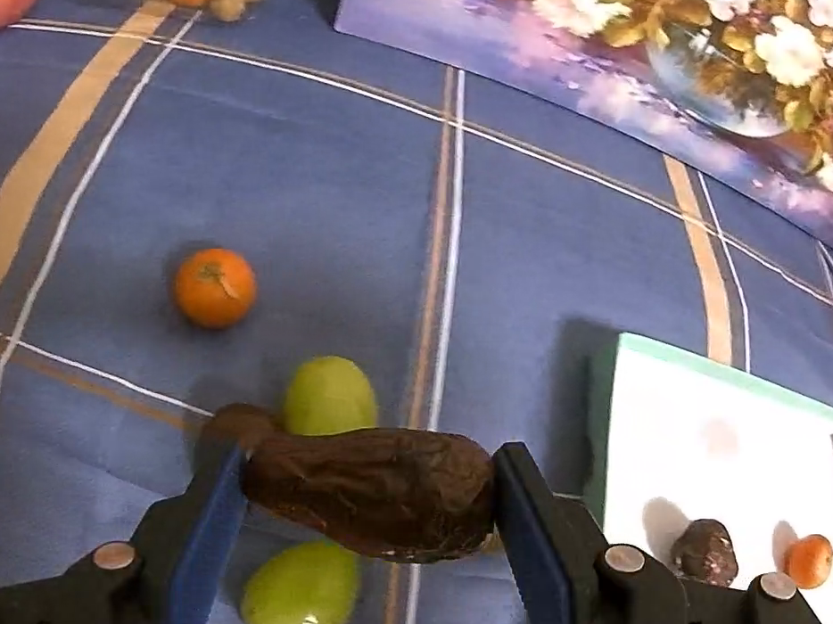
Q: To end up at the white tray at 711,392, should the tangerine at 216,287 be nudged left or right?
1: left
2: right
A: 2: right
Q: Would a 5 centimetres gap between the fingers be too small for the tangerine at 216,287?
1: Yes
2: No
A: 2: No
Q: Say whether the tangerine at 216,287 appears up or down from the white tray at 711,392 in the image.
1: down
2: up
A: 2: up
